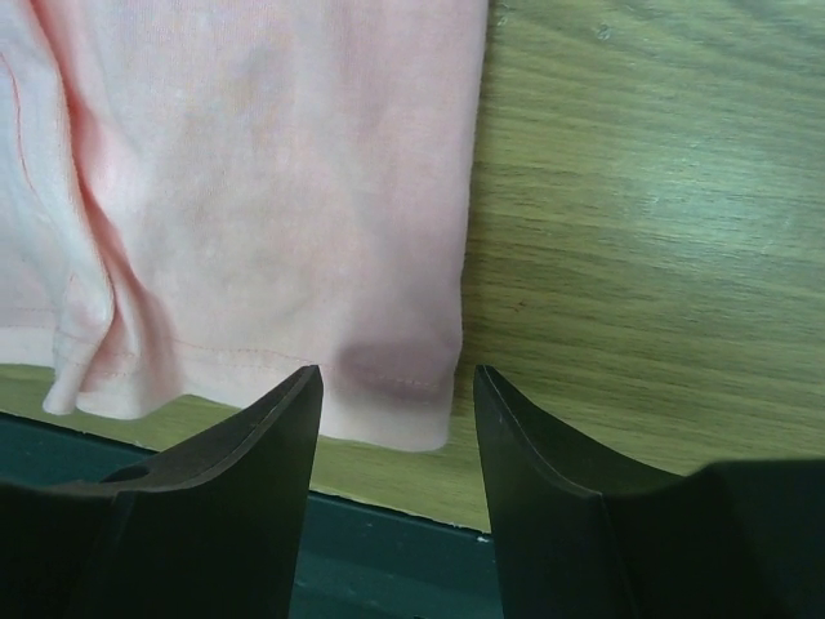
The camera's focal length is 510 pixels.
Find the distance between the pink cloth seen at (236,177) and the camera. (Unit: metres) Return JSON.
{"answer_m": 0.146}
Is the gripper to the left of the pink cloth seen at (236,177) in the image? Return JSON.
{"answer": false}
